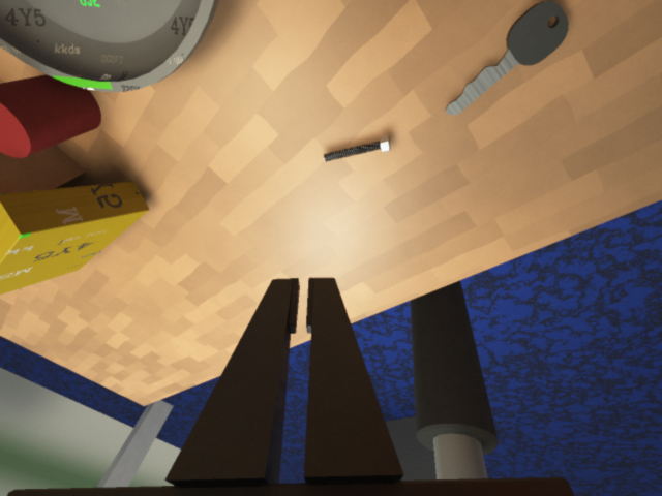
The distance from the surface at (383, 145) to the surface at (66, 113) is 6.8 in.
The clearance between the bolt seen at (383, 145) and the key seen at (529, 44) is 1.2 in.
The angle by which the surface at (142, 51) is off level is 28°.
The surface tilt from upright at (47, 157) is 0°.
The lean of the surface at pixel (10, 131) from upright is 90°.
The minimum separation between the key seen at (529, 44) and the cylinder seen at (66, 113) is 7.9 in.
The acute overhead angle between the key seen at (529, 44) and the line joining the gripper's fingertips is 47°.
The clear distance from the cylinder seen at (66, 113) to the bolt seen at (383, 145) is 5.5 in.
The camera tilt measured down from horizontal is 50°.
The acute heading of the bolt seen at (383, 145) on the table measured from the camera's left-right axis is 17°.
